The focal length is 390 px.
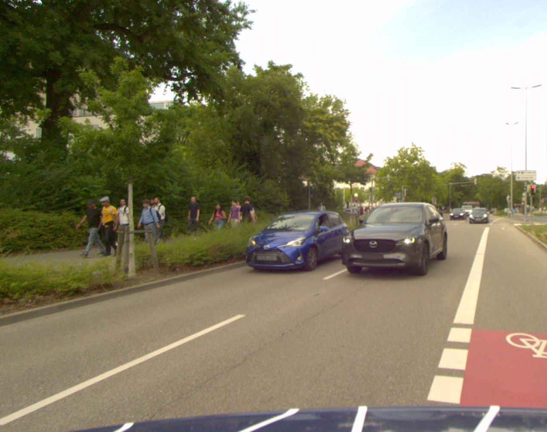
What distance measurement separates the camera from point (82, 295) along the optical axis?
761 cm

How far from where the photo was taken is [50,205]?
571 inches

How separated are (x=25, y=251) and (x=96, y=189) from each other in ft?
9.18

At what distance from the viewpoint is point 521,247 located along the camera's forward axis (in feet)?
42.2

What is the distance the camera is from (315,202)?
33027 mm

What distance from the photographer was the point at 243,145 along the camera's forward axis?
95.3ft

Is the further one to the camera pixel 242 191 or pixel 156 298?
pixel 242 191

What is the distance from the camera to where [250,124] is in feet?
82.7

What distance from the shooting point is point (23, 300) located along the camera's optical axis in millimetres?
7687

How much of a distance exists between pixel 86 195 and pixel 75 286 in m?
8.33

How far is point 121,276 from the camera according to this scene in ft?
28.8

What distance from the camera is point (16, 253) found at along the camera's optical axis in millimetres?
13341

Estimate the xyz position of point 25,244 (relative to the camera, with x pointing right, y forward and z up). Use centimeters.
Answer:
(-696, 1350, -85)

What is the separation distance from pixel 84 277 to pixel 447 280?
710 centimetres

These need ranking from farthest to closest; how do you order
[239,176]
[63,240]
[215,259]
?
[239,176] > [63,240] > [215,259]

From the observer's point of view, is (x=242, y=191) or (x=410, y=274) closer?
(x=410, y=274)

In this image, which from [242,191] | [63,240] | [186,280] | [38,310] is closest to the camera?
[38,310]

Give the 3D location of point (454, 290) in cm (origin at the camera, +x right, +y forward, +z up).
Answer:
(355, 708, -147)

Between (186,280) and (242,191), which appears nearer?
(186,280)

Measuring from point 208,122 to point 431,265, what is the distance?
22.1 metres

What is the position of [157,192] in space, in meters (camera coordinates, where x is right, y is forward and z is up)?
(-4.52, 17.82, 1.00)

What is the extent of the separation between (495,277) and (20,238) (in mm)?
13188

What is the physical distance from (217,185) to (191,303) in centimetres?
1528
